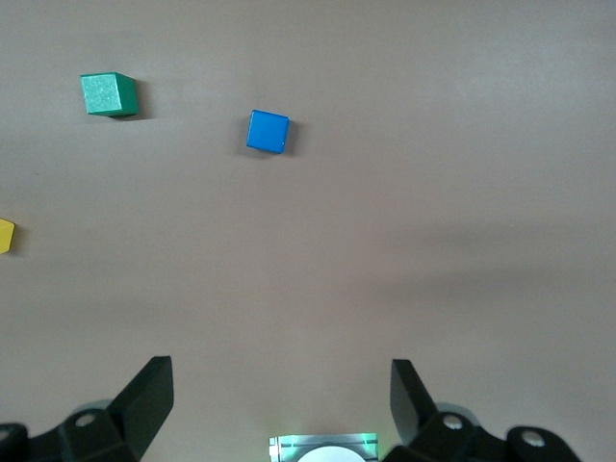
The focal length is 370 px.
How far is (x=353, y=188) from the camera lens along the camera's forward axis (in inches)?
22.29

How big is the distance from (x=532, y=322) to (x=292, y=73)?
0.556 meters

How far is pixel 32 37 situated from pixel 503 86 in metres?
0.670

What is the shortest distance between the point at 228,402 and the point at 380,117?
0.538m

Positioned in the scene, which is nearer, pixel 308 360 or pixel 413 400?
pixel 413 400

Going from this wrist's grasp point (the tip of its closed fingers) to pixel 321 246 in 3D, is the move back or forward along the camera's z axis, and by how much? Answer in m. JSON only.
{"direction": "forward", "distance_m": 0.423}

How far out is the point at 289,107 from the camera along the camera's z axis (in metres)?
0.539

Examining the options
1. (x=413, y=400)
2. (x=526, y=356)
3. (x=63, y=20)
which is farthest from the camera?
(x=526, y=356)

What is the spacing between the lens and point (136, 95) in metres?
0.530

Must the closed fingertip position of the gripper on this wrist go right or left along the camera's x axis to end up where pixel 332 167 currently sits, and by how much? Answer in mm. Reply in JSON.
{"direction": "right", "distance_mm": 44}

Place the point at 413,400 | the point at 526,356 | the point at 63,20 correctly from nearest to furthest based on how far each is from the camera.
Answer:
the point at 413,400 → the point at 63,20 → the point at 526,356

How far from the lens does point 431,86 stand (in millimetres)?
533

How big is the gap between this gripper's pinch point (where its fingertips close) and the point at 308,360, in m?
0.493

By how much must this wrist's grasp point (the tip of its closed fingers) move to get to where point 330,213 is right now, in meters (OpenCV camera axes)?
(0.042, -0.089, 0.411)

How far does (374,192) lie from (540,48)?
12.08 inches

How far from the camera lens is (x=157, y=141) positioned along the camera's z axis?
54.9cm

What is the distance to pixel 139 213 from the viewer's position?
57.3 centimetres

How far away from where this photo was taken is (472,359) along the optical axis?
2.076 feet

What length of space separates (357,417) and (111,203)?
54.7 cm

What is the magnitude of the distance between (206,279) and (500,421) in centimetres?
57.6

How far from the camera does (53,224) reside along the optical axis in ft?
1.889

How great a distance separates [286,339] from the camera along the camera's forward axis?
62.2 cm

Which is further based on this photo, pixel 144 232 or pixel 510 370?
pixel 510 370

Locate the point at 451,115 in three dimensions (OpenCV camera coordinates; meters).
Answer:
(0.207, -0.171, 0.543)

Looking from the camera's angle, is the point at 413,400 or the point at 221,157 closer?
the point at 413,400

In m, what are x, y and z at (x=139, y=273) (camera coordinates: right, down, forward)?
(-0.275, 0.066, 0.595)

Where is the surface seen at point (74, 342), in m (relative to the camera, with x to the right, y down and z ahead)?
(-0.398, 0.185, 0.622)
